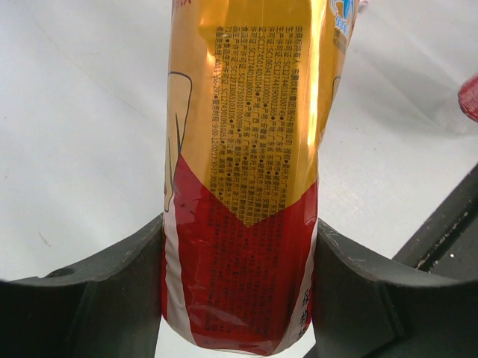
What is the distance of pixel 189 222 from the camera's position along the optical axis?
0.313 feet

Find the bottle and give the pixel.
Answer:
[469,100]

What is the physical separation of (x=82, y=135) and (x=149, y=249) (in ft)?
1.149

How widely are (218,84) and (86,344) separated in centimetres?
7.4

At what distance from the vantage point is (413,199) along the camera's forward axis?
34.5cm

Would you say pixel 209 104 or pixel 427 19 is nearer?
pixel 209 104

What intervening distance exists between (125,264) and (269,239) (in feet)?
0.144

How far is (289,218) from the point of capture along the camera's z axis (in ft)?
0.306

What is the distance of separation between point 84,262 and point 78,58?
0.437 m

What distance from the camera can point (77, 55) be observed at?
1.381 feet

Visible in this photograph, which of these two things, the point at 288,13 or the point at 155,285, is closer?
the point at 288,13

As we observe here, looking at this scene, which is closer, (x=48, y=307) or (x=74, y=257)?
(x=48, y=307)

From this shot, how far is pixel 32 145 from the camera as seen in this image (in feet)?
1.277

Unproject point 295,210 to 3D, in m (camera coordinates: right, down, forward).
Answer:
(0.017, 0.009, 0.093)

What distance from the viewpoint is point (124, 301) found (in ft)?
0.263

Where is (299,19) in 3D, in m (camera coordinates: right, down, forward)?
(0.016, -0.046, 0.082)

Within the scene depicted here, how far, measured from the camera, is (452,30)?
39.4cm

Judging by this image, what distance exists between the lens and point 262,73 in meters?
0.085
